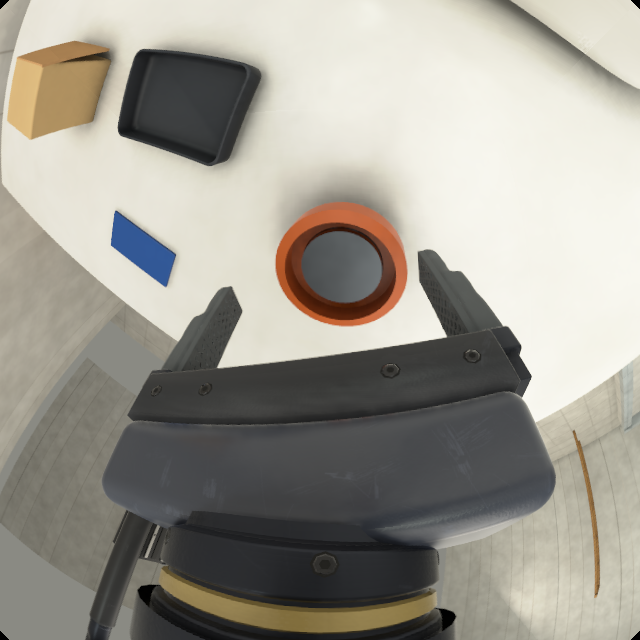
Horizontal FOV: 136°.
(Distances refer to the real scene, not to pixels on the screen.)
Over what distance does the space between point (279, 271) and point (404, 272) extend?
0.09 meters

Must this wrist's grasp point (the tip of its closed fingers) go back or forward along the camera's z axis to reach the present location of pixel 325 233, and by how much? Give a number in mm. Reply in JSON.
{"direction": "forward", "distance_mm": 24}

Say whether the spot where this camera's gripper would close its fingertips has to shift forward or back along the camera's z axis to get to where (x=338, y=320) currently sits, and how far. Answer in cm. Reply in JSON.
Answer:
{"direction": "forward", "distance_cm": 5.9}

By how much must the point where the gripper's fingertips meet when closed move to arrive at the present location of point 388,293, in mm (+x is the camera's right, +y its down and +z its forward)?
(49, 2, 43)

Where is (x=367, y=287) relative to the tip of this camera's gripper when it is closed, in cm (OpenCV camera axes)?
(3.4, -0.2, 4.5)

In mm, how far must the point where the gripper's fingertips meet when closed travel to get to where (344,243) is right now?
43

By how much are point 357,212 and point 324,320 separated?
9.2 cm

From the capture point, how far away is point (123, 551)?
9.98 inches

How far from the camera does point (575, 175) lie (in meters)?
0.13

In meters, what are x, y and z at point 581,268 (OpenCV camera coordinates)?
(0.268, -0.053, 0.178)

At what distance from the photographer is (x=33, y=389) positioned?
0.76m

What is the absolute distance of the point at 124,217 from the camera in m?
0.25

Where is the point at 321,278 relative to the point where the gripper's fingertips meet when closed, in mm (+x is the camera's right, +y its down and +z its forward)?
(-1, -10, 49)

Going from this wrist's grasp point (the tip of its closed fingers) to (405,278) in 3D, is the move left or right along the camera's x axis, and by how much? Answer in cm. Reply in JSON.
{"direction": "right", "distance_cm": 5.7}

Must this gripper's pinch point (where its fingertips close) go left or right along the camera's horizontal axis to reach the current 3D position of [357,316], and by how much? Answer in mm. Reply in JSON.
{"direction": "right", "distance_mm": 28}

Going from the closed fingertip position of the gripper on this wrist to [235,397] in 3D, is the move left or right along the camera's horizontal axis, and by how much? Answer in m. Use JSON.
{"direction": "left", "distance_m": 0.024}

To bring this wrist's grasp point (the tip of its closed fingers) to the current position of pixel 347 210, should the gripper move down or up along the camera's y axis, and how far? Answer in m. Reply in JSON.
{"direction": "up", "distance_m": 0.046}

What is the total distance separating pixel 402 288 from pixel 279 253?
91mm

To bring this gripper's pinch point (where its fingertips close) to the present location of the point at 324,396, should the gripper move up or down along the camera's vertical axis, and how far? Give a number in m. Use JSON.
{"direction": "down", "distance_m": 0.040}

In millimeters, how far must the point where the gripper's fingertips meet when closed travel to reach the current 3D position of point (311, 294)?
69
